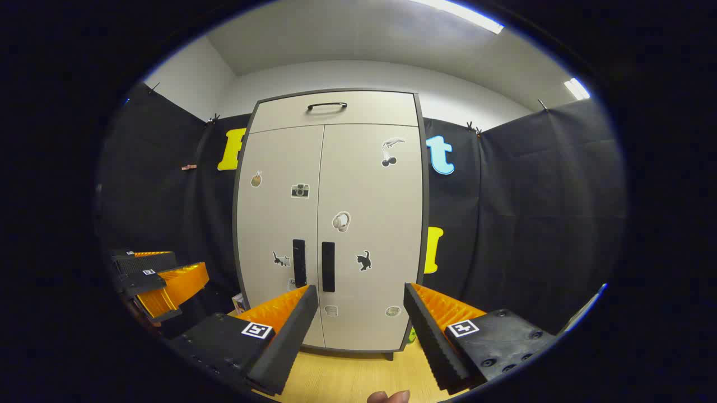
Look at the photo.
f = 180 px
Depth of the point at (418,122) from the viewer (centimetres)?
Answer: Estimated at 44.1 cm.
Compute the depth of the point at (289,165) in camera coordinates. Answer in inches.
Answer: Roughly 17.6 in.
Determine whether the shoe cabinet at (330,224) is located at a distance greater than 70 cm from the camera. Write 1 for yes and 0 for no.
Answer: 0
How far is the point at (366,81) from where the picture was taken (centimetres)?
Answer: The point at (366,81) sits about 79.4 cm away.
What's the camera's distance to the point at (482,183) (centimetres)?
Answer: Estimated at 71.6 cm.
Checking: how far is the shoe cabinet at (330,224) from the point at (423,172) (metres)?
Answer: Roughly 0.277 m in a straight line.
